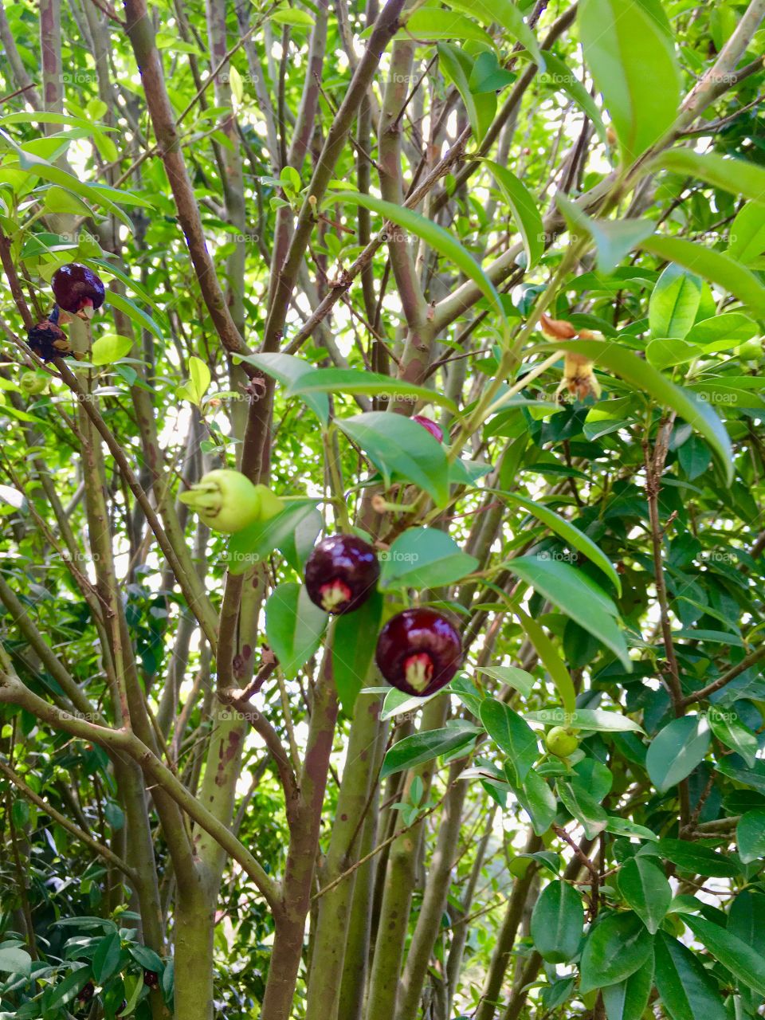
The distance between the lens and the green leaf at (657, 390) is 298 millimeters.
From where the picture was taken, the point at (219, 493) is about 334 millimeters away.
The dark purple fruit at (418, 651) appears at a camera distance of 330 millimeters.
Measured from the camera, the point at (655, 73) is 315 millimeters away.
